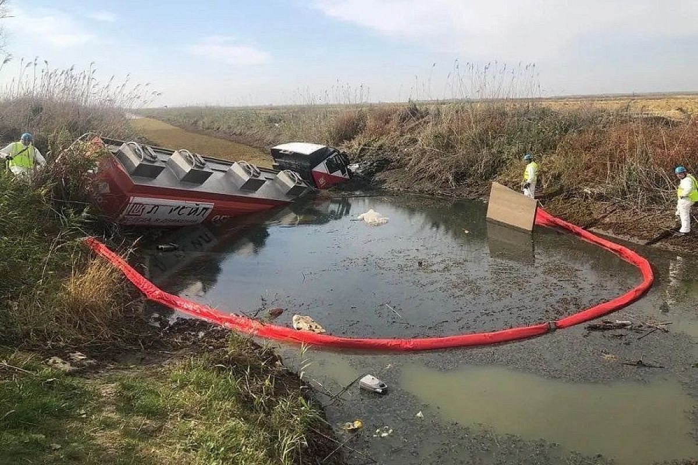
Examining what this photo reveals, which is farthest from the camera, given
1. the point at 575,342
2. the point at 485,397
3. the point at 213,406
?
the point at 575,342

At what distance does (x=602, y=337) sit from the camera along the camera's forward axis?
206 inches

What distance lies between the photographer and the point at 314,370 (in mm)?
4660

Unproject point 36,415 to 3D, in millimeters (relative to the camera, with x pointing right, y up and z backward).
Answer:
(-1930, -1135, -2922)

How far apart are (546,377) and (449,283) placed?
2.56 meters

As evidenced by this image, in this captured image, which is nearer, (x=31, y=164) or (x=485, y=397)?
(x=485, y=397)

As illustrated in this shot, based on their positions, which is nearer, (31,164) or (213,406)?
(213,406)

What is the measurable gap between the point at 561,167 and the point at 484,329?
25.2 ft

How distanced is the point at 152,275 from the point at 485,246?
590cm

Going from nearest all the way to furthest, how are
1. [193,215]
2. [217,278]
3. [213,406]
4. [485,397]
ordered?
[213,406]
[485,397]
[217,278]
[193,215]

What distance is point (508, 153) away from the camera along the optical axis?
44.1 feet

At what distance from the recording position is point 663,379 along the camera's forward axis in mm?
4422

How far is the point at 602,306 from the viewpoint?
584cm

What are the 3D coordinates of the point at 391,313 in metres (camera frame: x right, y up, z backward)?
(0.54, -1.03, -5.99)

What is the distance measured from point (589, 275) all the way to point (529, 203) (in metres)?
2.69

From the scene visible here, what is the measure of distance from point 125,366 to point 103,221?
483 centimetres

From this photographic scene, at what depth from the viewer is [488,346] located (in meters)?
5.10

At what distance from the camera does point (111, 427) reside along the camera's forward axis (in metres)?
3.00

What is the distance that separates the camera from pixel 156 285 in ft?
23.2

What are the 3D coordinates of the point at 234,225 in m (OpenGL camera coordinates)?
(-2.59, 0.15, -10.69)

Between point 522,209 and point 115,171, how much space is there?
7.86 metres

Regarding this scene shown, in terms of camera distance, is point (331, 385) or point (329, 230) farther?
point (329, 230)

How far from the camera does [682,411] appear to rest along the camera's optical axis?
3967mm
